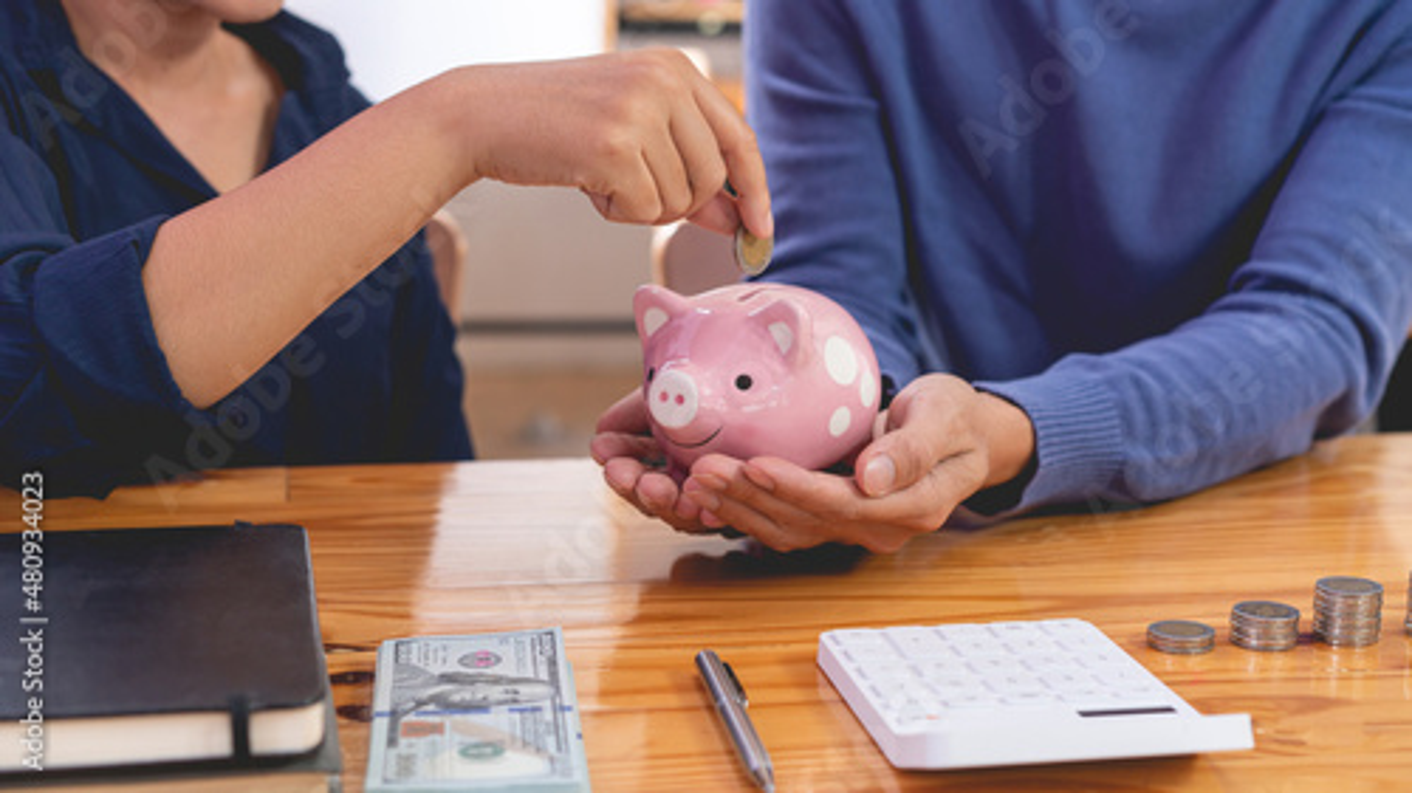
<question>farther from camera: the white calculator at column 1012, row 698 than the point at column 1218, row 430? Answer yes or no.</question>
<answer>No.</answer>
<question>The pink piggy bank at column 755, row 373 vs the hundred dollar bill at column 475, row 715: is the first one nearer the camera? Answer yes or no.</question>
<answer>No.</answer>
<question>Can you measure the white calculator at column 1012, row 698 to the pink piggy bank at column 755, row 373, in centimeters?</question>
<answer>19.6 centimeters.</answer>
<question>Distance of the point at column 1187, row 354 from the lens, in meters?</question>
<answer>0.993 meters.</answer>
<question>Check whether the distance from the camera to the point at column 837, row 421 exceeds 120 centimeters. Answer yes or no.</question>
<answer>No.</answer>
